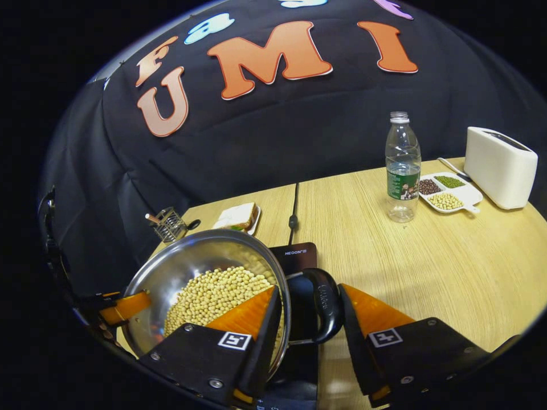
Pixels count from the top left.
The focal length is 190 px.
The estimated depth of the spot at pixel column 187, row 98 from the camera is 19 inches.
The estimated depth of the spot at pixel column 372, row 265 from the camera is 10 inches.
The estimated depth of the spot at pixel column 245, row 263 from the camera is 9 inches.
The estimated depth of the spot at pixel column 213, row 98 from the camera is 19 inches.
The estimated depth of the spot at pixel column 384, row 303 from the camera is 3 inches.
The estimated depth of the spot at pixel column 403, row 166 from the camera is 9 inches.
